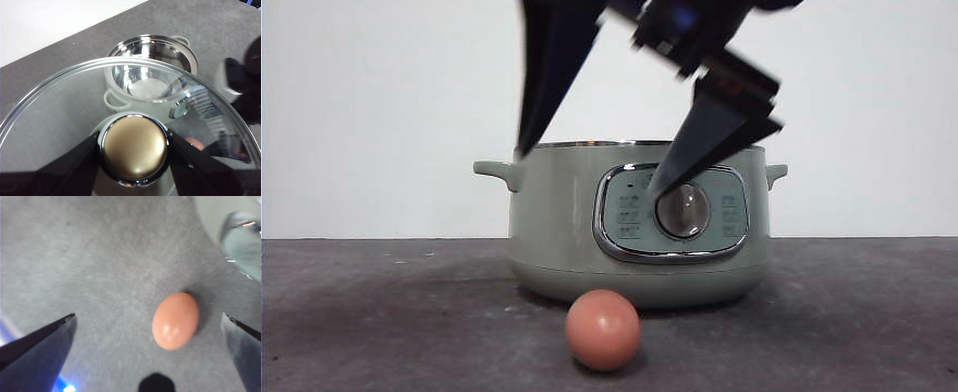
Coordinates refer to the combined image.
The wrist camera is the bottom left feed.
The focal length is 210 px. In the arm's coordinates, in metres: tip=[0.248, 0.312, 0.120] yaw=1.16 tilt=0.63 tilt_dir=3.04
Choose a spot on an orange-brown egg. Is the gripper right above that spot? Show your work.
Orange-brown egg: at (176, 321)
Where the gripper would land: (169, 322)
Error right in the picture ≈ 0.006 m
Error up in the picture ≈ 0.001 m
Picture right, in the arm's axes = (cos(yaw), sin(yaw)) = (cos(1.16), sin(1.16)) = (0.399, 0.917)
Picture up, in the arm's axes = (-sin(yaw), cos(yaw)) = (-0.917, 0.399)
Move = error right × picture right + error up × picture up = 0.006 × (0.399, 0.917) + 0.001 × (-0.917, 0.399) = (0.001, 0.006) m
New position = tip + move = (0.248, 0.312) + (0.001, 0.006) = (0.249, 0.318) m
Distance to move = √(0.001² + 0.006²) = 0.006 m
Lined up (within 0.02 m)? 0.006 < 0.02, so yes
